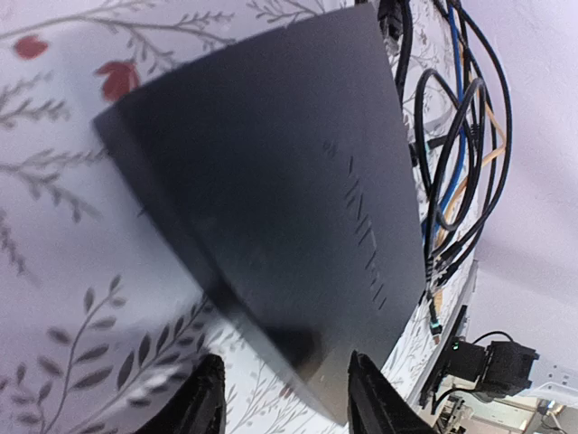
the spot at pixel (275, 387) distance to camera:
12.0 centimetres.
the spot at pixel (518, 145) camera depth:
40.6 centimetres.
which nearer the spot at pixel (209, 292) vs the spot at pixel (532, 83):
The spot at pixel (209, 292).
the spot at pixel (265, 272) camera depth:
7.4 centimetres.
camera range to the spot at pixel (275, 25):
9.4 centimetres.
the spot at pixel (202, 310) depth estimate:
9.0 centimetres.
